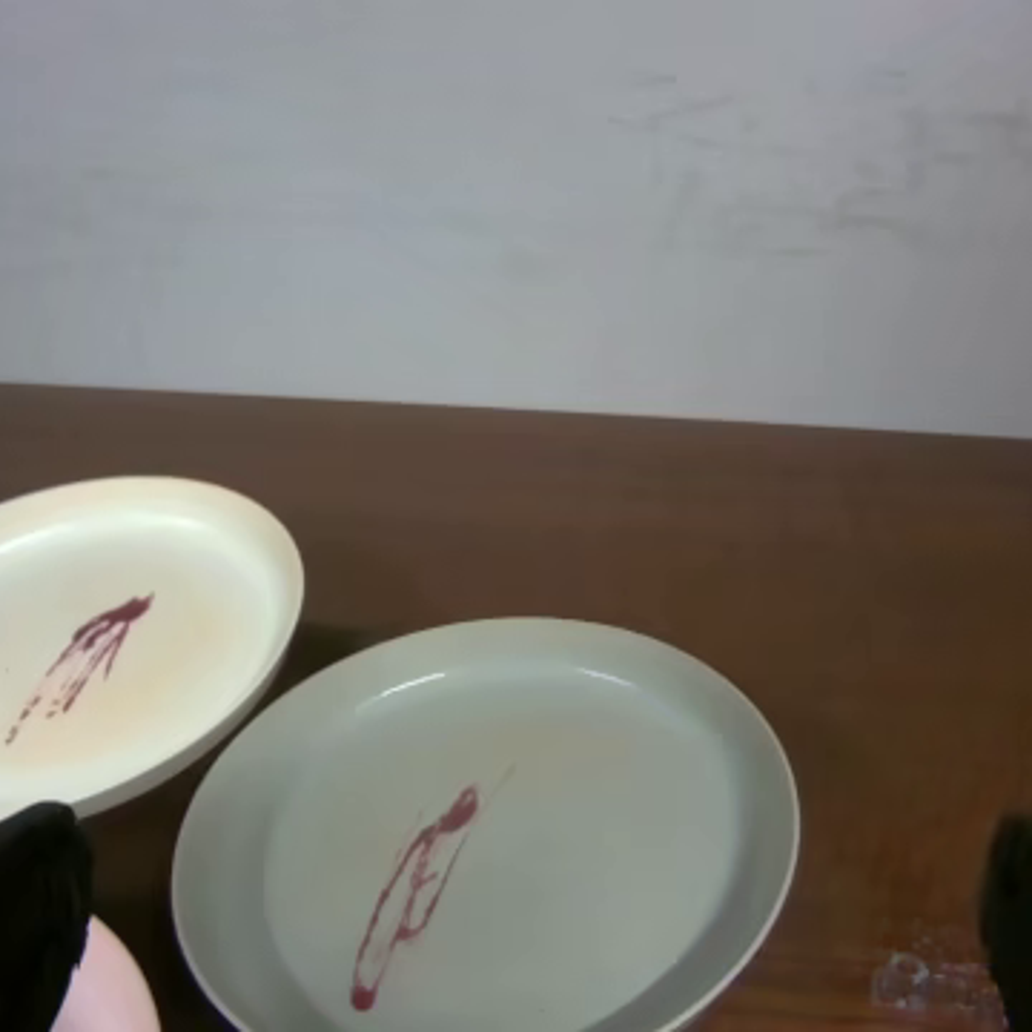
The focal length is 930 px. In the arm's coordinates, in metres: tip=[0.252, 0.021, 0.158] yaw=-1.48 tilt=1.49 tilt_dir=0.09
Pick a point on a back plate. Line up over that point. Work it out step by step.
Back plate: pixel (38, 652)
Where the gripper would land: below the image
Offset right in the image ≈ -0.200 m
Offset up in the image ≈ 0.231 m
Image right, in the arm's axes = (cos(yaw), sin(yaw)) = (cos(-1.48), sin(-1.48)) = (0.091, -0.996)
Image up, in the arm's axes = (-sin(yaw), cos(yaw)) = (0.996, 0.091)
Move = offset right * image right + offset up * image up = -0.200 * (0.091, -0.996) + 0.231 * (0.996, 0.091) = (0.212, 0.220) m
New position = tip + move = (0.252, 0.021) + (0.212, 0.220) = (0.464, 0.241) m
Distance to move = sqrt(0.212^2 + 0.220^2) = 0.306 m
Already lined up (within 0.02 m)? 0.306 >= 0.02, so no
